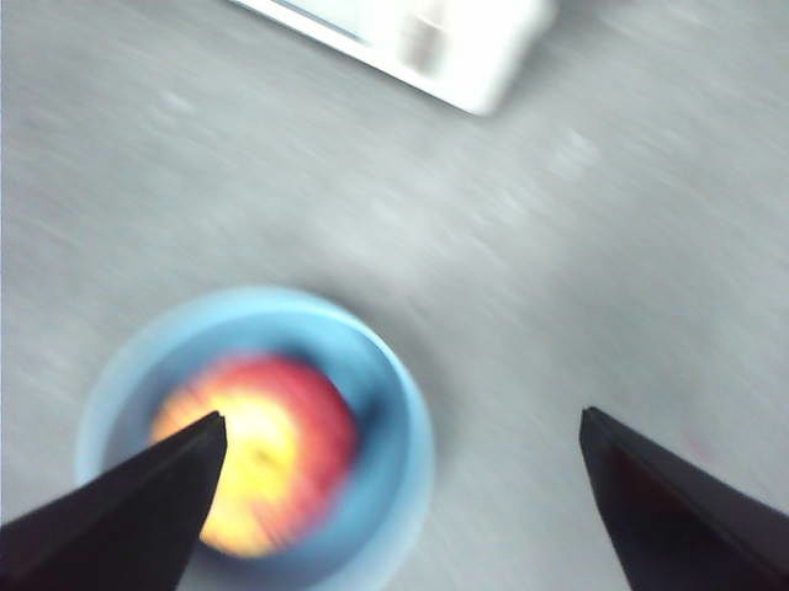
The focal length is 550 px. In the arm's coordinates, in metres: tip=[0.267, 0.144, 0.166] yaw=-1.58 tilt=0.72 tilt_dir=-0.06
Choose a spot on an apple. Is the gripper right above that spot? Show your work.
Apple: pixel (289, 421)
Where the gripper would land: (391, 455)
Gap right in the picture: about -0.037 m
Gap up in the picture: about 0.010 m
Picture right, in the arm's axes = (cos(yaw), sin(yaw)) = (cos(-1.58), sin(-1.58)) = (-0.009, -1.000)
Picture up, in the arm's axes = (-sin(yaw), cos(yaw)) = (1.000, -0.009)
Move = gap right * picture right + gap up * picture up = -0.037 * (-0.009, -1.000) + 0.010 * (1.000, -0.009) = (0.010, 0.037) m
New position = tip + move = (0.267, 0.144) + (0.010, 0.037) = (0.277, 0.181) m
Distance to move = sqrt(0.010^2 + 0.037^2) = 0.038 m
Lined up (within 0.02 m)? 0.038 >= 0.02, so no
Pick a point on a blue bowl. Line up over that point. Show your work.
Blue bowl: pixel (363, 541)
Where the gripper would land: (391, 455)
Gap right in the picture: about -0.010 m
Gap up in the picture: about -0.031 m
Picture right, in the arm's axes = (cos(yaw), sin(yaw)) = (cos(-1.58), sin(-1.58)) = (-0.009, -1.000)
Picture up, in the arm's axes = (-sin(yaw), cos(yaw)) = (1.000, -0.009)
Move = gap right * picture right + gap up * picture up = -0.010 * (-0.009, -1.000) + (-0.031) * (1.000, -0.009) = (-0.031, 0.010) m
New position = tip + move = (0.267, 0.144) + (-0.031, 0.010) = (0.236, 0.154) m
Distance to move = sqrt((-0.031)^2 + 0.010^2) = 0.033 m
Lined up to begin with (within 0.02 m)? 0.033 >= 0.02, so no
